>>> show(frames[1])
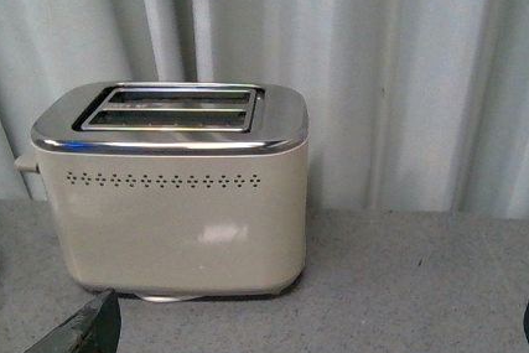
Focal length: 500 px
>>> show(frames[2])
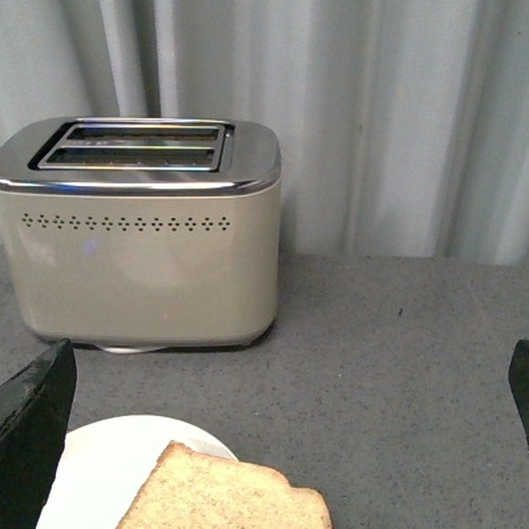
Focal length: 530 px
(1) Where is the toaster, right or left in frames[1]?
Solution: Left.
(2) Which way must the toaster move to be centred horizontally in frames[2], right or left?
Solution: Right.
